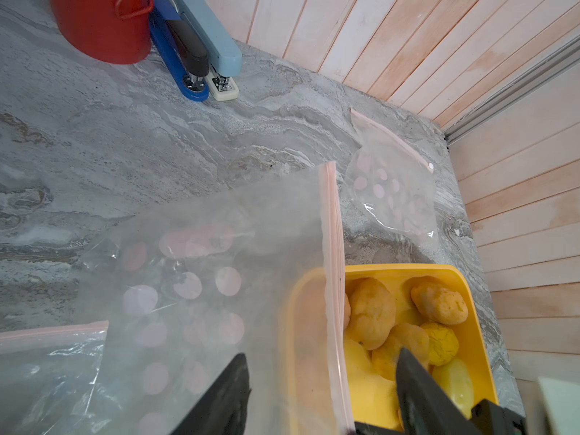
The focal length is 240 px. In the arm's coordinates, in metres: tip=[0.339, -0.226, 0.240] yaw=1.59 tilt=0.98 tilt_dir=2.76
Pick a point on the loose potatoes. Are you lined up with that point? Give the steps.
Loose potatoes: at (372, 312)
Where the gripper would land if lowered straight down: (221, 343)
Error right in the picture ≈ 0.167 m
Error up in the picture ≈ 0.032 m
Picture right, in the arm's axes = (cos(yaw), sin(yaw)) = (cos(1.59), sin(1.59)) = (-0.019, 1.000)
Picture up, in the arm's axes = (-sin(yaw), cos(yaw)) = (-1.000, -0.019)
Move = error right · picture right + error up · picture up = 0.167 · (-0.019, 1.000) + 0.032 · (-1.000, -0.019) = (-0.035, 0.166) m
Goal = tip + move = (0.339, -0.226) + (-0.035, 0.166) = (0.304, -0.060) m
Length of the move = √((-0.035)² + 0.166²) = 0.170 m
Lined up (within 0.02 m)? 0.170 ≥ 0.02, so no
